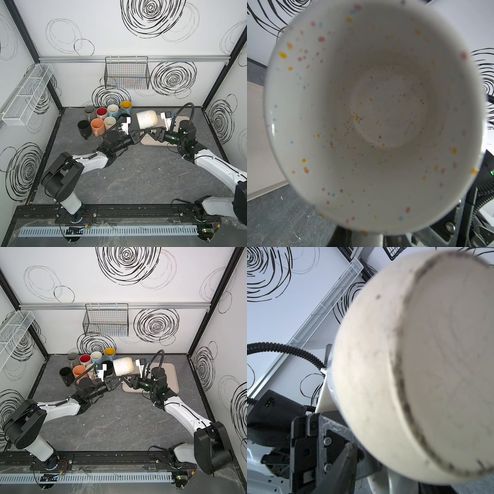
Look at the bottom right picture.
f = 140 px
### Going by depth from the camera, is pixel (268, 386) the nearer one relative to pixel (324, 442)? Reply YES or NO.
NO

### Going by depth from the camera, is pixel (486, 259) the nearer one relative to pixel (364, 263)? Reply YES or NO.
YES

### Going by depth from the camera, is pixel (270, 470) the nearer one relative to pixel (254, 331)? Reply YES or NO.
YES

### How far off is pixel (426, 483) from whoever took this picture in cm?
6.2 centimetres

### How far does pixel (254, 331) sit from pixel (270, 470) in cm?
55.0 centimetres

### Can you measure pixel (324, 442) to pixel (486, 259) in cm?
54.4 centimetres

